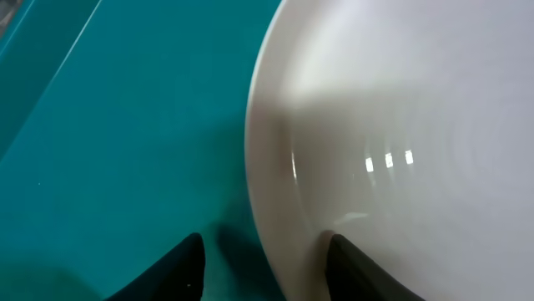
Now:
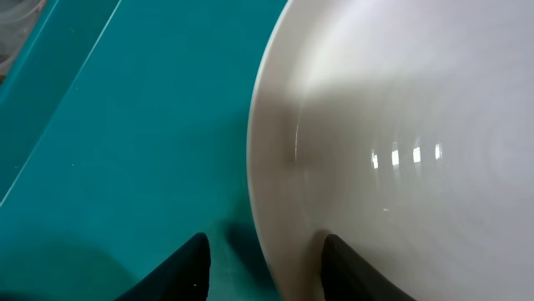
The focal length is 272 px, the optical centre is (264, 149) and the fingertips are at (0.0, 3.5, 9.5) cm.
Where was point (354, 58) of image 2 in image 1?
[338, 71]
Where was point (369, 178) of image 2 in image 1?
[364, 181]
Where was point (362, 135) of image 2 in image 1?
[352, 142]
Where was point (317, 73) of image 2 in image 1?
[306, 83]
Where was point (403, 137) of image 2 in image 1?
[393, 141]
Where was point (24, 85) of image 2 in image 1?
out of view
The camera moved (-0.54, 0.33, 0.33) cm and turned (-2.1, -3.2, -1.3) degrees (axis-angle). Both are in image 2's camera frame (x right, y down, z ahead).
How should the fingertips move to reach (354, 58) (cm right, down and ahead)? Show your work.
Same point in image 1: (338, 71)
Lens distortion: small
Without the rotation = (338, 71) rotated by (2.1, 3.2, 1.3) degrees = (357, 61)
Parallax in x = 357 − 354 = 3 px, too small to triangulate
Estimated depth ≈ 9.5 cm
Right of the camera = (x − centre x) × depth ÷ focal length = (354 − 264) × 9.5 ÷ 272 = 3.1 cm
Down from the camera = (y − centre y) × depth ÷ focal length = (58 − 149) × 9.5 ÷ 272 = -3.2 cm
From the fingertips = (right, down, depth) − fingertips = (3.1, -3.2, 9.5) − (0.0, 3.5, 9.5) = (3.1, -6.7, 0.0) cm
Would closing now pinch that exact spot? no
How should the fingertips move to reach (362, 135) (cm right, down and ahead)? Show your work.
Same point in image 1: (352, 142)
Lens distortion: small
Without the rotation = (352, 142) rotated by (2.1, 3.2, 1.3) degrees = (370, 134)
Parallax in x = 370 − 362 = 8 px, too small to triangulate
Estimated depth ≈ 9.5 cm
Right of the camera = (x − centre x) × depth ÷ focal length = (362 − 264) × 9.5 ÷ 272 = 3.4 cm
Down from the camera = (y − centre y) × depth ÷ focal length = (135 − 149) × 9.5 ÷ 272 = -0.5 cm
From the fingertips = (right, down, depth) − fingertips = (3.4, -0.5, 9.5) − (0.0, 3.5, 9.5) = (3.4, -4.0, 0.0) cm
Would closing now pinch that exact spot? no
